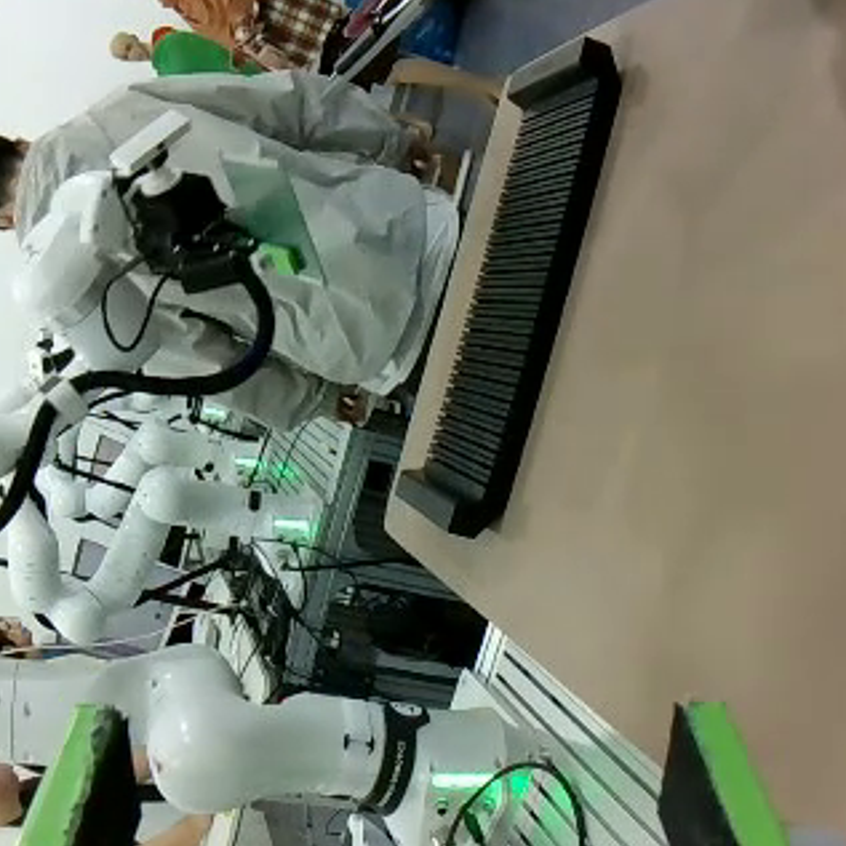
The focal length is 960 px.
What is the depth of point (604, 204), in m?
0.83
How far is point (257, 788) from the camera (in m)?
0.95
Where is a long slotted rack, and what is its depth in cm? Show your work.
Location: (511, 292)
Opposite edges: (443, 528), (582, 41)
Apparent size = √((582 − 443)² + (528 − 41)²) = 506 px
Physical size ≈ 47.7 cm
Distance = focal length × physical size / apparent size = 960 × 47.7 / 506 = 90.5 cm
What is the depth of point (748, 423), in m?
0.57
